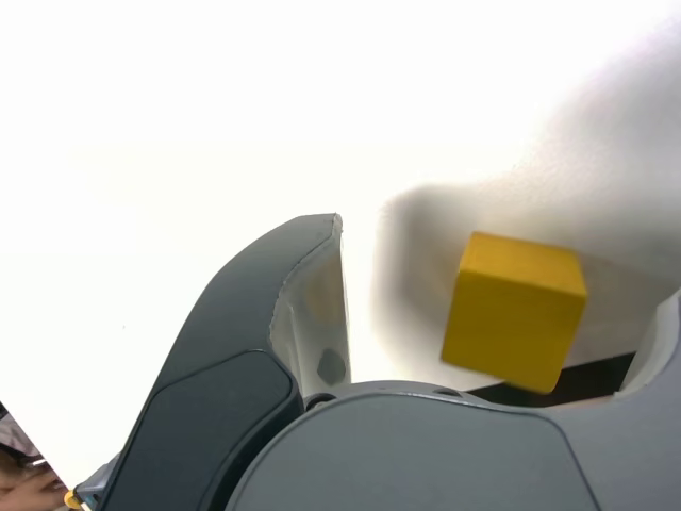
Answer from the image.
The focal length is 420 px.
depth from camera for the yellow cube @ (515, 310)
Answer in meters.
0.141 metres
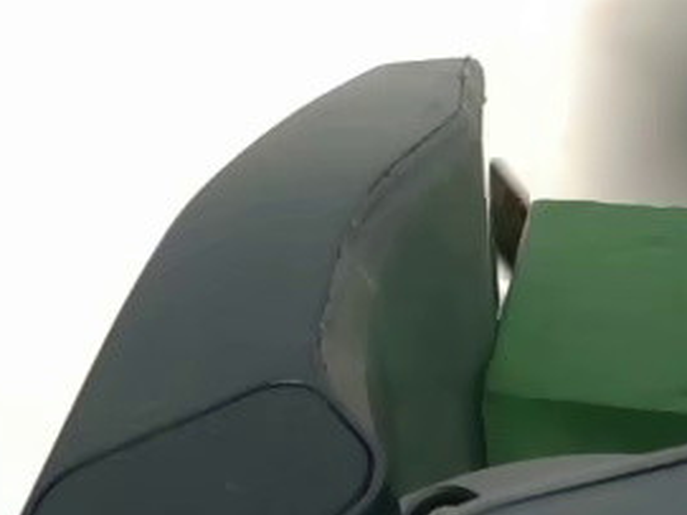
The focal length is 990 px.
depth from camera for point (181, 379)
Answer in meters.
0.079 metres
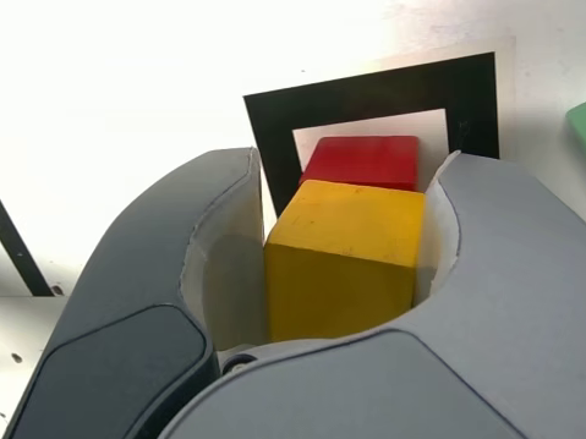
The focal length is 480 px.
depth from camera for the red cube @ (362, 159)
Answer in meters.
0.179 metres
